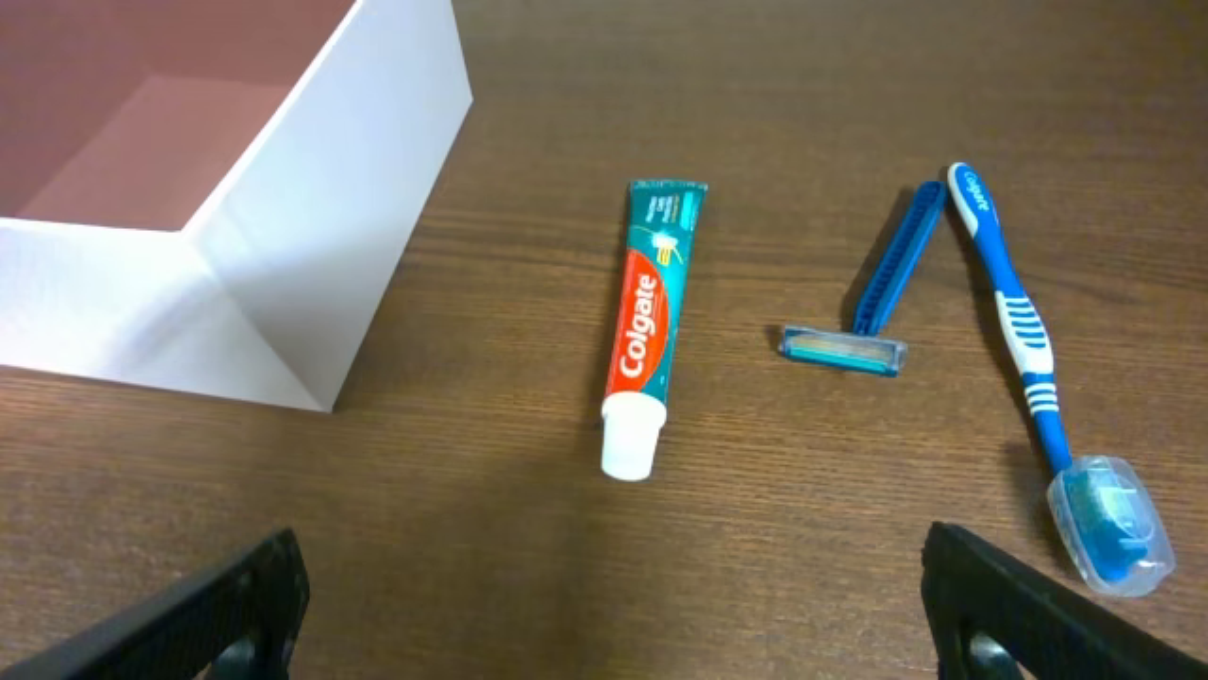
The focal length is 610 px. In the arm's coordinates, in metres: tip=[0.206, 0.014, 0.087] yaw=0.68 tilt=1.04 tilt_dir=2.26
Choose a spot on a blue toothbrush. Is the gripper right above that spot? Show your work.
Blue toothbrush: at (1105, 512)
Where the gripper would land: (606, 656)
Gap right in the image: about 0.142 m
Gap up in the image: about 0.033 m
Image right, in the arm's axes = (cos(yaw), sin(yaw)) = (cos(0.68), sin(0.68)) = (0.778, 0.629)
Image up, in the arm's axes = (-sin(yaw), cos(yaw)) = (-0.629, 0.778)
Move = gap right * image right + gap up * image up = 0.142 * (0.778, 0.629) + 0.033 * (-0.629, 0.778) = (0.090, 0.115) m
Target = tip + move = (0.206, 0.014) + (0.090, 0.115) = (0.296, 0.129) m
Distance to move = sqrt(0.090^2 + 0.115^2) = 0.146 m
Lined up (within 0.02 m)? 0.146 >= 0.02, so no
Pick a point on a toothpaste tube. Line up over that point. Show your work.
Toothpaste tube: at (665, 199)
Where the gripper would land: (606, 656)
Gap right in the image: about 0.027 m
Gap up in the image: about 0.171 m
Image right, in the arm's axes = (cos(yaw), sin(yaw)) = (cos(0.68), sin(0.68)) = (0.778, 0.629)
Image up, in the arm's axes = (-sin(yaw), cos(yaw)) = (-0.629, 0.778)
Move = gap right * image right + gap up * image up = 0.027 * (0.778, 0.629) + 0.171 * (-0.629, 0.778) = (-0.087, 0.150) m
Target = tip + move = (0.206, 0.014) + (-0.087, 0.150) = (0.119, 0.164) m
Distance to move = sqrt((-0.087)^2 + 0.150^2) = 0.173 m
Lined up to begin with (within 0.02 m)? 0.173 >= 0.02, so no
